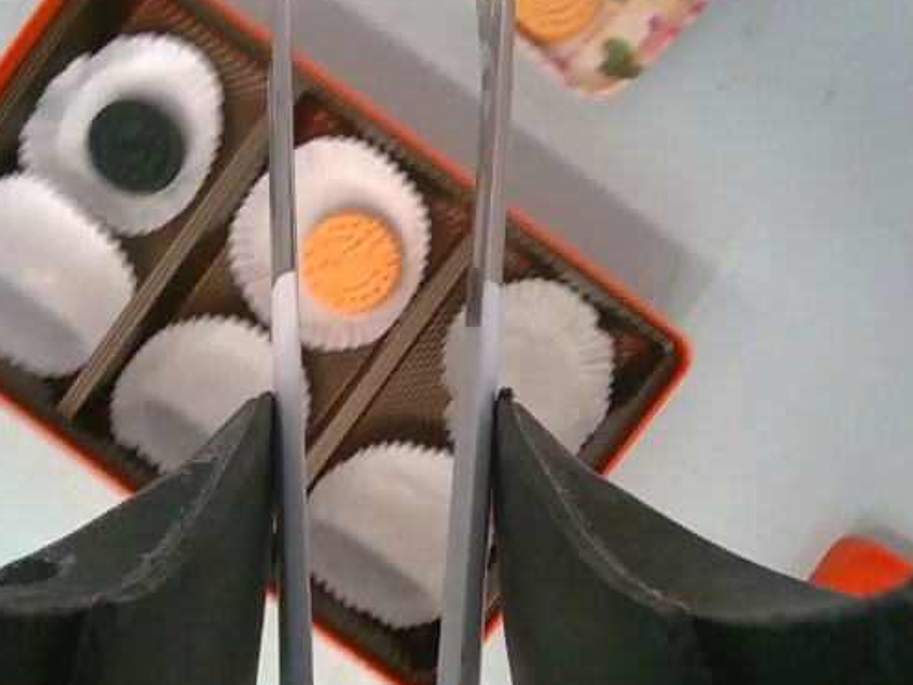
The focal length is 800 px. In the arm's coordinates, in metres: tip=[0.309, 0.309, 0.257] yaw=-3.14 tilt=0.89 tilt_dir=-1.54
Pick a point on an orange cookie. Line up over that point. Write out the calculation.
Orange cookie: pixel (351, 259)
Where the gripper would land: (405, 360)
Error right in the picture ≈ -0.026 m
Error up in the picture ≈ 0.047 m
Picture right, in the arm's axes = (cos(yaw), sin(yaw)) = (cos(-3.14), sin(-3.14)) = (-1.000, -0.002)
Picture up, in the arm's axes = (-sin(yaw), cos(yaw)) = (0.002, -1.000)
Move = error right × picture right + error up × picture up = -0.026 × (-1.000, -0.002) + 0.047 × (0.002, -1.000) = (0.026, -0.047) m
Target = tip + move = (0.309, 0.309) + (0.026, -0.047) = (0.335, 0.262) m
Length of the move = √(0.026² + (-0.047)²) = 0.054 m
Lined up to begin with (within 0.02 m)? 0.054 ≥ 0.02, so no
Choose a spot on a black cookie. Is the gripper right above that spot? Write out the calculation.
Black cookie: pixel (135, 144)
Where the gripper would land: (405, 360)
Error right in the picture ≈ -0.131 m
Error up in the picture ≈ 0.102 m
Picture right, in the arm's axes = (cos(yaw), sin(yaw)) = (cos(-3.14), sin(-3.14)) = (-1.000, -0.002)
Picture up, in the arm's axes = (-sin(yaw), cos(yaw)) = (0.002, -1.000)
Move = error right × picture right + error up × picture up = -0.131 × (-1.000, -0.002) + 0.102 × (0.002, -1.000) = (0.131, -0.102) m
Target = tip + move = (0.309, 0.309) + (0.131, -0.102) = (0.440, 0.207) m
Length of the move = √(0.131² + (-0.102)²) = 0.166 m
Lined up (within 0.02 m)? 0.166 ≥ 0.02, so no
